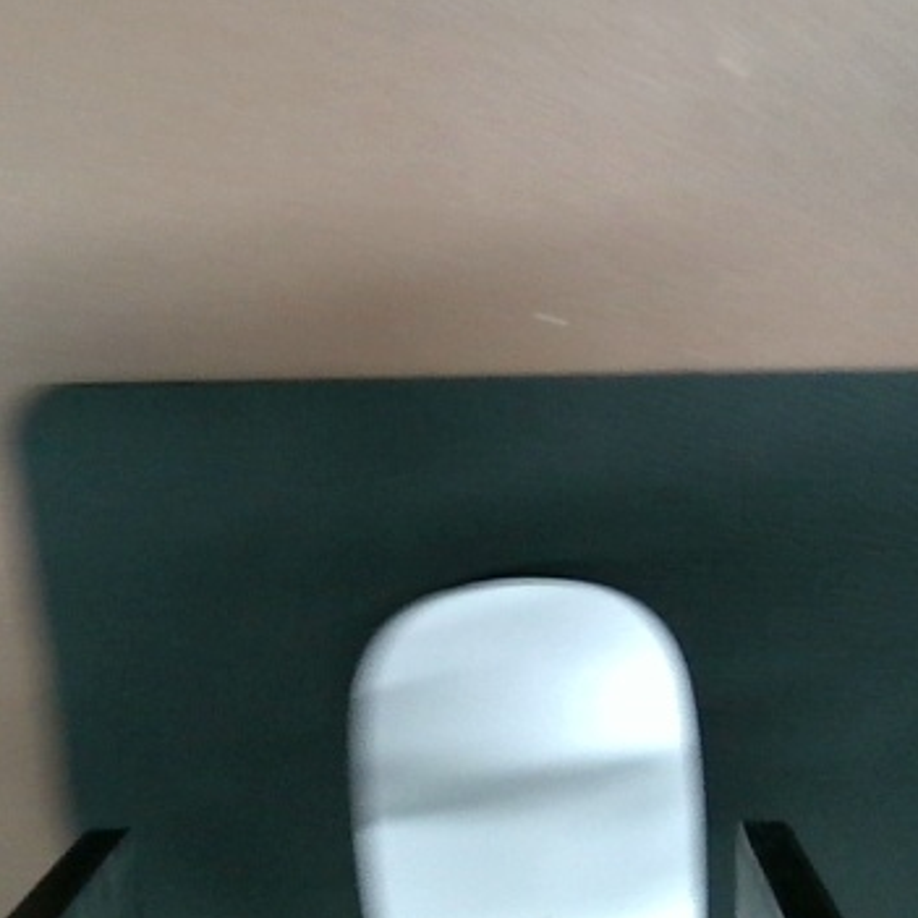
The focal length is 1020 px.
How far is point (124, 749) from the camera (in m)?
0.194
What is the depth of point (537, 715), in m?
0.175
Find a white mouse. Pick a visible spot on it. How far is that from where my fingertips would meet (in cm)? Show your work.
Where the fingertips would meet: pixel (444, 844), depth ≈ 16.4 cm
White mouse: pixel (527, 819), depth ≈ 17.7 cm
Ahead = object depth − fingertip depth = 17.7 − 16.4 = 1.3 cm
Right of the fingertips ≈ 1.4 cm
Down from the fingertips ≈ 0.1 cm
Total distance = √(ahead² + right² + down²) = √(1.3² + 1.4² + 0.1²) = 1.9 cm
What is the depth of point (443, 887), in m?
0.180
